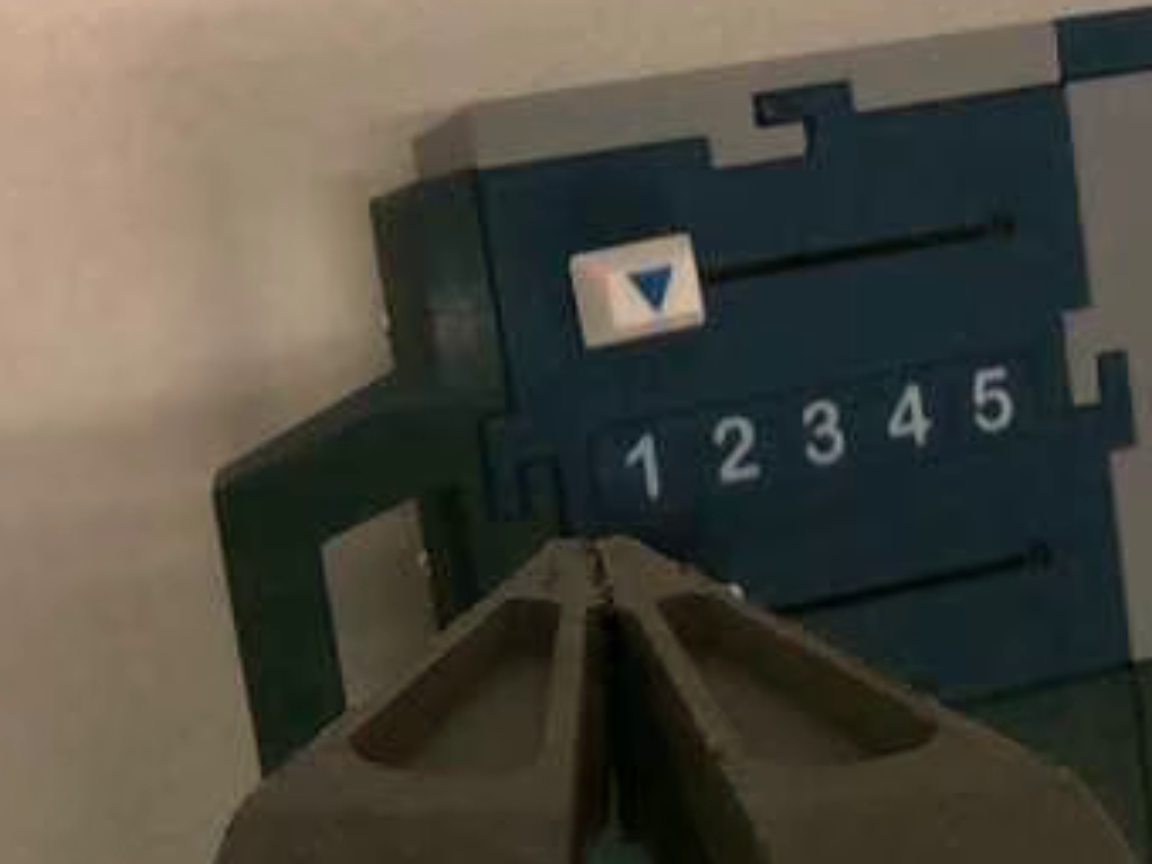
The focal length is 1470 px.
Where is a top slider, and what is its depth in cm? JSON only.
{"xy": [638, 293], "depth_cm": 22.5}
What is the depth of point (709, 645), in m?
0.109
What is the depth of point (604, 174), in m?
0.229
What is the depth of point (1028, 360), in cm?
24.3
